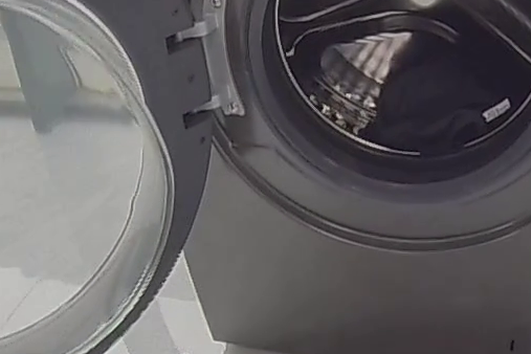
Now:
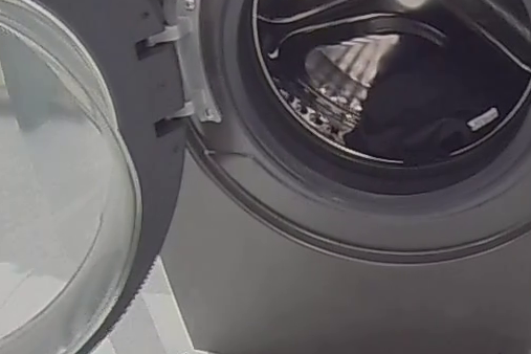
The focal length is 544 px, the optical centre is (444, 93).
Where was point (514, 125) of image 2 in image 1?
[526, 116]
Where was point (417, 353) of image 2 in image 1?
[432, 341]
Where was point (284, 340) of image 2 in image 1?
[302, 330]
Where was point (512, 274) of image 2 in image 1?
[525, 261]
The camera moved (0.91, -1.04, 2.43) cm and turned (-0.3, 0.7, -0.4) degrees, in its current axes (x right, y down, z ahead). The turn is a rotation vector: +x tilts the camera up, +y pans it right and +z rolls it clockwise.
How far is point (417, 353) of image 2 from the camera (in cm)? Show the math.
Match in image 1: (432, 341)
Lens distortion: too large to triangulate
Depth ~ 65.3 cm
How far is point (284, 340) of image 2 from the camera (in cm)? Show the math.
Match in image 1: (302, 330)
Lens distortion: too large to triangulate
Depth ~ 66.0 cm
